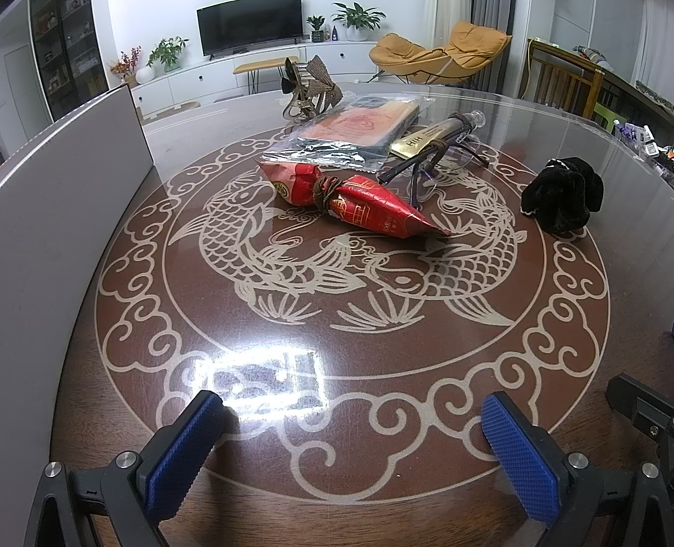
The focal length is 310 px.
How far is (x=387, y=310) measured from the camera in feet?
0.456

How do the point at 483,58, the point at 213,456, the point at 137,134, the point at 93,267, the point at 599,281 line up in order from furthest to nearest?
the point at 483,58, the point at 137,134, the point at 93,267, the point at 599,281, the point at 213,456

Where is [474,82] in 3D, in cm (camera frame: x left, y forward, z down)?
(-106.3, 194.0, -157.8)

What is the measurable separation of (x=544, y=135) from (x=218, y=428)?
1.553ft

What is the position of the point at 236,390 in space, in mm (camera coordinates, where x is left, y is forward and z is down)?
(42, 115, 47)

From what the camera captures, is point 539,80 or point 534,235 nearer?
point 534,235

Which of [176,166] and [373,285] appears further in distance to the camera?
[176,166]

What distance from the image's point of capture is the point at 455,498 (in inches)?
3.22

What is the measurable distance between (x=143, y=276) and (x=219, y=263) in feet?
0.176

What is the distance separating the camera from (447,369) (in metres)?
0.118

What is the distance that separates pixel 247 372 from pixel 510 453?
4.16 inches

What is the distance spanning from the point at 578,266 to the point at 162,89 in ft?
10.375

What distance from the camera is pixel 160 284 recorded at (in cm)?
15.7

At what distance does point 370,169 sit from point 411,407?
162 millimetres

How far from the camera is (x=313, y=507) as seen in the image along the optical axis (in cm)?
8.3

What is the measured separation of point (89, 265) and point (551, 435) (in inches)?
11.18

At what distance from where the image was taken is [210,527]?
76 millimetres

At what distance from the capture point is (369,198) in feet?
0.514

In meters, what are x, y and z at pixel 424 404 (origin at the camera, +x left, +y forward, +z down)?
(-0.034, 0.108, 0.051)

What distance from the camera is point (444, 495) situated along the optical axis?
0.083 metres

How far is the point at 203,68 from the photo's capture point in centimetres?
208.4

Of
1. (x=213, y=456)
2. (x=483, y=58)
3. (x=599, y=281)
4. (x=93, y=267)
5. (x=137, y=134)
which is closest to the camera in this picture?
(x=213, y=456)

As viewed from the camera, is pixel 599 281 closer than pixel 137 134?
Yes
